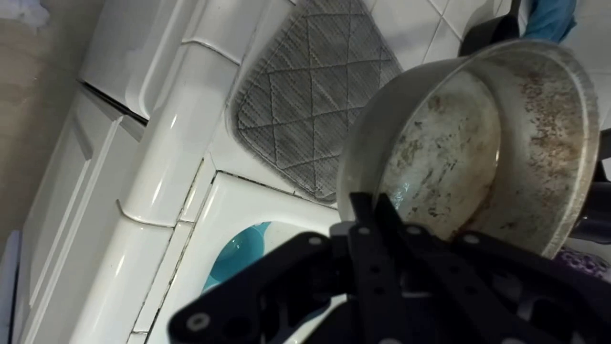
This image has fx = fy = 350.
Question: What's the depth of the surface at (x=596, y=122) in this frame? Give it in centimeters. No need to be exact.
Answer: 21 cm

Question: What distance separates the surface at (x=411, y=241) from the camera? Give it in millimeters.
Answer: 121 mm

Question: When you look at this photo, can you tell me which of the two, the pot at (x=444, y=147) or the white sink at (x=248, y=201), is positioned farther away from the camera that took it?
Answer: The white sink

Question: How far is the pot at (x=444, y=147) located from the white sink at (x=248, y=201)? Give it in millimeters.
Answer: 192 mm

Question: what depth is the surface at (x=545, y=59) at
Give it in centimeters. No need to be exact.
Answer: 19 cm

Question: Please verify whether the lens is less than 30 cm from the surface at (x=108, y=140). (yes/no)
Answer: No

